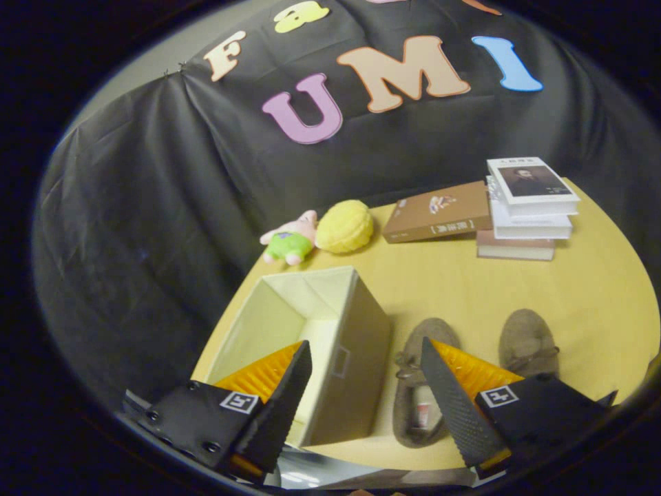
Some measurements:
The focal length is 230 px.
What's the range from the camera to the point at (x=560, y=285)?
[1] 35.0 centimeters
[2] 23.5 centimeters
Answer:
2
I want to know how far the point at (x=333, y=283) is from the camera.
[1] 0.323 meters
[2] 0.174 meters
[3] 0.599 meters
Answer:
1
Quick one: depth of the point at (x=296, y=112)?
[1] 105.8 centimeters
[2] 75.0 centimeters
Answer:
2
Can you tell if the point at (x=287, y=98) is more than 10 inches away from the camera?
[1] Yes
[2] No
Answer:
1
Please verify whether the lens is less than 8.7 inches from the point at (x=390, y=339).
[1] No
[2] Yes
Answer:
1
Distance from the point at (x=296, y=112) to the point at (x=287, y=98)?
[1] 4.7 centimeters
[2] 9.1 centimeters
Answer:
2
